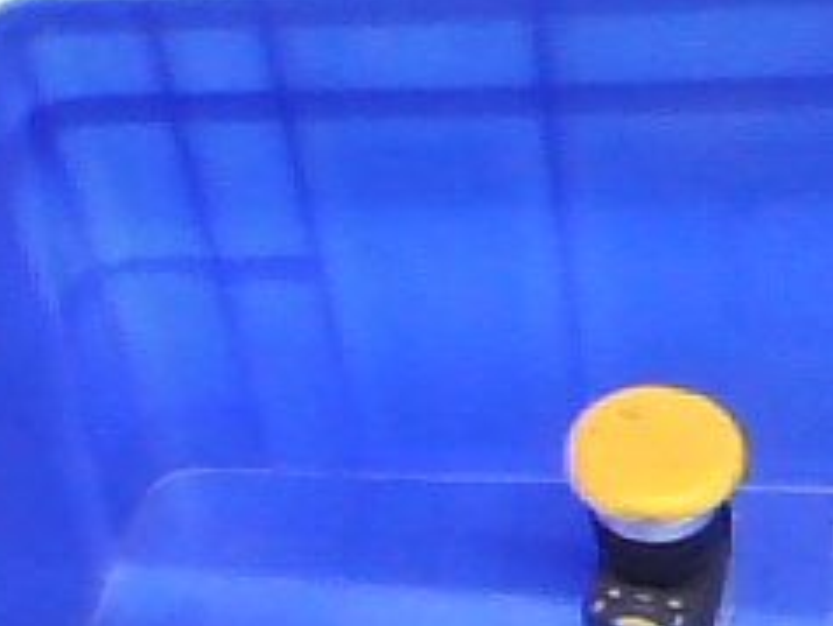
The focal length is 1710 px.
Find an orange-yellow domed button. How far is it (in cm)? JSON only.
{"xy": [656, 456], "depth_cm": 36.0}
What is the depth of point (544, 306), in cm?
41.9
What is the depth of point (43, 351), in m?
0.425
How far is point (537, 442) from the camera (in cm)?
45.1
